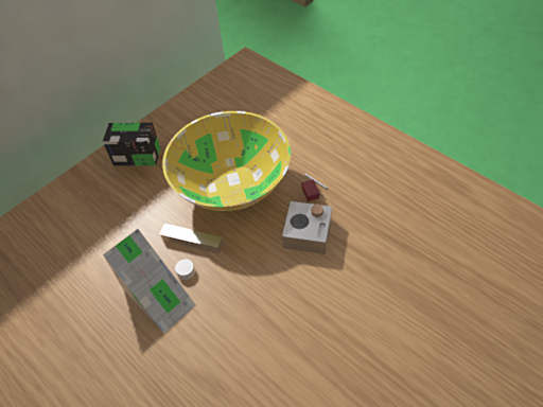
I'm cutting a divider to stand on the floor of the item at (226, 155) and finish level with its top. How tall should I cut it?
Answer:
Approx. 9.4 centimeters.
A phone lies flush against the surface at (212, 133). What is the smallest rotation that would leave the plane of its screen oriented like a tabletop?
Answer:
Approx. 57 deg.
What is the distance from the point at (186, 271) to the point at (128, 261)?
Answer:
Approx. 11.7 centimeters.
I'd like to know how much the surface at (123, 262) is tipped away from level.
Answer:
Approx. 44 deg.
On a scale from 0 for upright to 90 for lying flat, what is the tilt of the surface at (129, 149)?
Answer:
Approx. 0 deg.
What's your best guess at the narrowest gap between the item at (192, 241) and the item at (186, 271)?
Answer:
Approx. 3.7 centimeters.
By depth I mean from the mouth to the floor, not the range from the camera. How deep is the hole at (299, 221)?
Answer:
Approx. 2.6 centimeters.
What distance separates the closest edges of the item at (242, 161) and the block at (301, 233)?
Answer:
Approx. 4.1 centimeters.
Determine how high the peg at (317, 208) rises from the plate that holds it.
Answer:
Approx. 1.1 centimeters.
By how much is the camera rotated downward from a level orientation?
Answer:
Approx. 52 deg.
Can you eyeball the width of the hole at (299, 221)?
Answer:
Approx. 3.6 centimeters.
